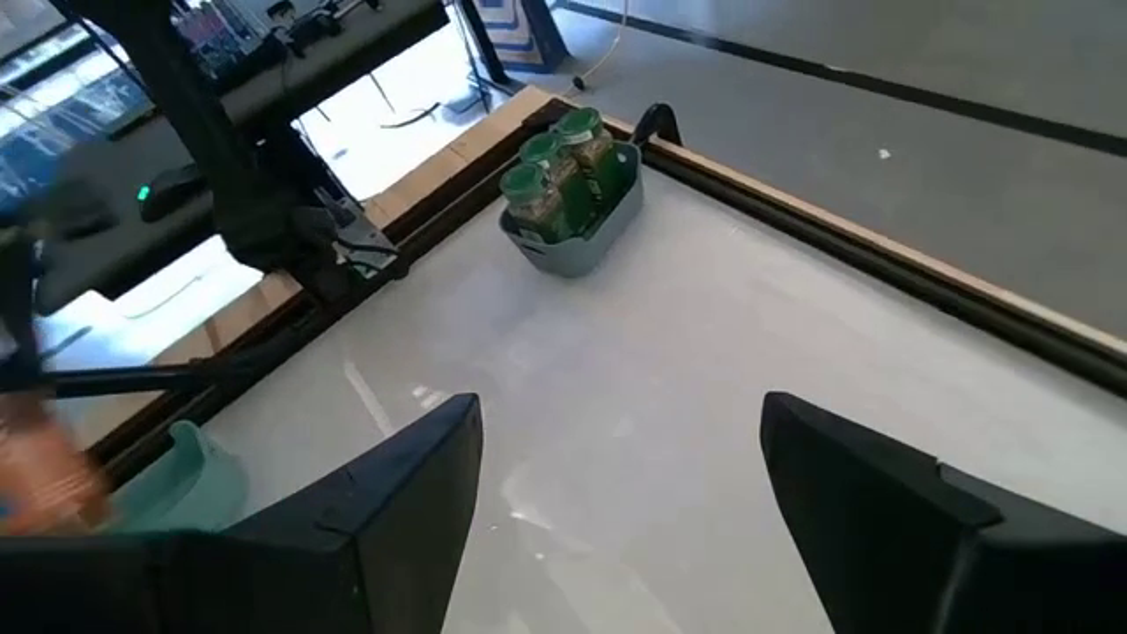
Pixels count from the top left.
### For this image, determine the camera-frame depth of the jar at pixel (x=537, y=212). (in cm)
54.9 centimeters

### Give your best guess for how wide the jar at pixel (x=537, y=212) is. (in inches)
2.0 inches

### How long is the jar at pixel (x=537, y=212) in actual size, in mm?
81 millimeters

